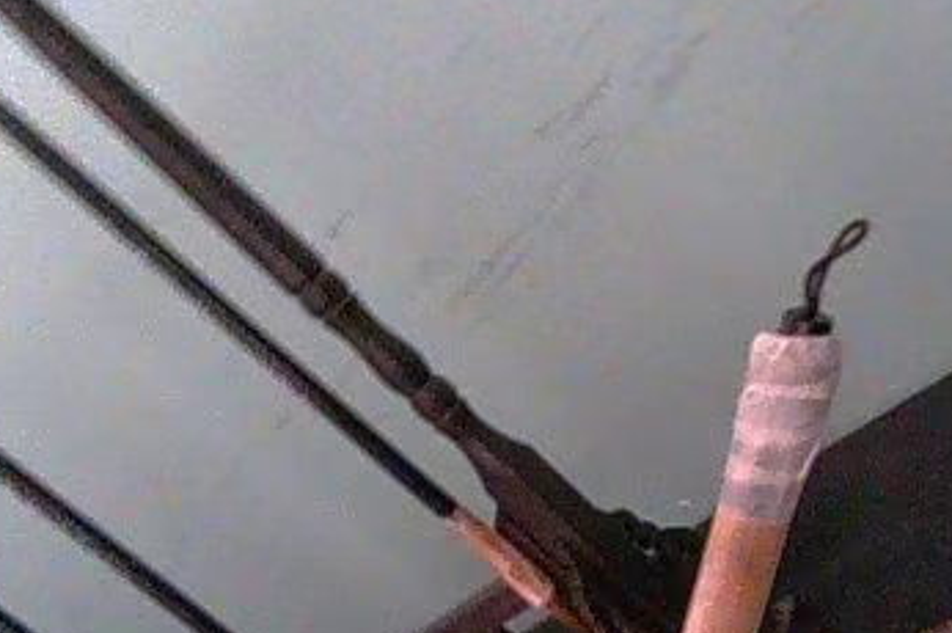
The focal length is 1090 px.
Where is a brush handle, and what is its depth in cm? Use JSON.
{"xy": [791, 378], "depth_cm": 17.4}
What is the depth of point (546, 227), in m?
0.46
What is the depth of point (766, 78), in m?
0.40
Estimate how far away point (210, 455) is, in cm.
59.9
